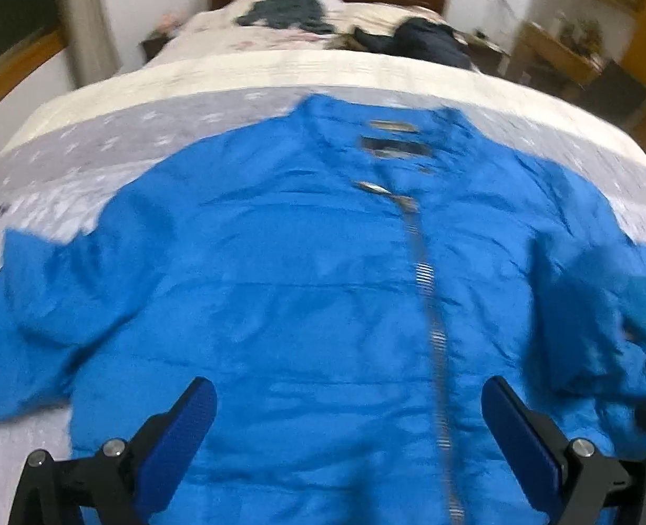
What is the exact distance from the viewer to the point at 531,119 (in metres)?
0.387

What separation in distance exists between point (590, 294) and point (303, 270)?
0.186m

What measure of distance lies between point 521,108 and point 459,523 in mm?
549

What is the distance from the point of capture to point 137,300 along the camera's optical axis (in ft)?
0.587

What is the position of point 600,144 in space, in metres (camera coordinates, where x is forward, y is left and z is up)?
(0.392, -0.490, 0.233)

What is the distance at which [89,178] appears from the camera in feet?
0.911

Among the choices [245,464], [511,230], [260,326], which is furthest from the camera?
[511,230]

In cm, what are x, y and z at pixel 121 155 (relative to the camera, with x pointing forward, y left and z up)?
(29.8, 22.7, 12.4)

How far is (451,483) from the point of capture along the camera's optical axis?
0.128m

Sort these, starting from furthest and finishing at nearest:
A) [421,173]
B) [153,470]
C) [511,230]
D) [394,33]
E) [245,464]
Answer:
[394,33], [421,173], [511,230], [245,464], [153,470]

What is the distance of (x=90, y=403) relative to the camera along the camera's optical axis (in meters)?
0.142

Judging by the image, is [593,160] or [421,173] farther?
[593,160]

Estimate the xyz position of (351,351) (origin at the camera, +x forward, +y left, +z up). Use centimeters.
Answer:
(17.4, -1.5, -4.9)

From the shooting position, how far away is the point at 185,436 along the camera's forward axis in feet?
0.266

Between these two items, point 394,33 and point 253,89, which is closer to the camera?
point 253,89

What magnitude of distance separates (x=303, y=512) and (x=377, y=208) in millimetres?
206

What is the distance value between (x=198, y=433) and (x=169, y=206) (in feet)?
0.602

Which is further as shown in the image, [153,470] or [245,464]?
[245,464]

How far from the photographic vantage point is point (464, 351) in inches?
6.84

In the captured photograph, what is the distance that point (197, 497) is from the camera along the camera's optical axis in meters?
0.120

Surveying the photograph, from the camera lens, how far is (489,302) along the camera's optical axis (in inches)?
7.60

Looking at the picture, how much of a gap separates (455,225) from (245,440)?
0.673 ft

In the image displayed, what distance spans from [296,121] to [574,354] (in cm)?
28.7
